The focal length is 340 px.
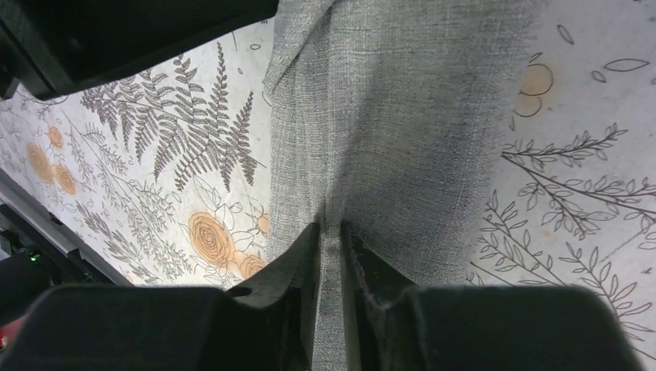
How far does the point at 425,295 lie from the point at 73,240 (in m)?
0.416

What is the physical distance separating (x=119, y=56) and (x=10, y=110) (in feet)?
1.010

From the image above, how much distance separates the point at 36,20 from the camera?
0.248ft

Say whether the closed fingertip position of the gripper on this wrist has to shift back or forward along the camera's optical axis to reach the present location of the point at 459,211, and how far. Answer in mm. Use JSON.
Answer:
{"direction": "back", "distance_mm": 21}

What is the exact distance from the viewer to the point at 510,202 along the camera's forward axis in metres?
0.120

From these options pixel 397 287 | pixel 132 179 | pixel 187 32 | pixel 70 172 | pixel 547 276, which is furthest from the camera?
pixel 70 172

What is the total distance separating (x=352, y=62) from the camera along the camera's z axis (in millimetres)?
125

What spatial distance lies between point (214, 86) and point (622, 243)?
180 mm

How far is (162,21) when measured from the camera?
3.74 inches

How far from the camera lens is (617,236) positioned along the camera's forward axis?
0.108 metres

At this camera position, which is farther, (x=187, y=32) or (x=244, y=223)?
(x=244, y=223)

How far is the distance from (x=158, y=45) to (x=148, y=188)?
160mm

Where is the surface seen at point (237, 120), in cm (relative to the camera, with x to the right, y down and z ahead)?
(-4.8, -3.5, 16.9)

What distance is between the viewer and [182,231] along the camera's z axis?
0.751ft

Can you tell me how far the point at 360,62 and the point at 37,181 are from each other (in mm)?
356

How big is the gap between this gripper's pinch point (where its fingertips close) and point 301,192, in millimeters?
24

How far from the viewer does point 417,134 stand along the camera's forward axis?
0.411 ft

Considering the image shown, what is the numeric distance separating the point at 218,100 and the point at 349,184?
83 millimetres

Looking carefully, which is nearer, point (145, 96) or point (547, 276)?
point (547, 276)

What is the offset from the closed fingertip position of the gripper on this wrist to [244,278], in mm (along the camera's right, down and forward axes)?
(-54, 39, 63)

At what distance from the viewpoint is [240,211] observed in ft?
0.631

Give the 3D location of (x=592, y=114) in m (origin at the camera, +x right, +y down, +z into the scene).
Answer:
(0.079, -0.023, 0.100)

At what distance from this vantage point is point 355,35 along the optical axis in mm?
121

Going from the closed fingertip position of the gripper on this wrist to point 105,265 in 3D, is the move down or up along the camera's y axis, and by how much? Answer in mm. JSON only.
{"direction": "down", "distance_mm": 55}

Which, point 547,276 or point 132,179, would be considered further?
point 132,179

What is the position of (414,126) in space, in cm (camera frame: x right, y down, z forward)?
(3.1, -2.4, 12.5)

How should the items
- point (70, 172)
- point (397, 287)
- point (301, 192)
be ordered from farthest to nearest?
point (70, 172)
point (301, 192)
point (397, 287)
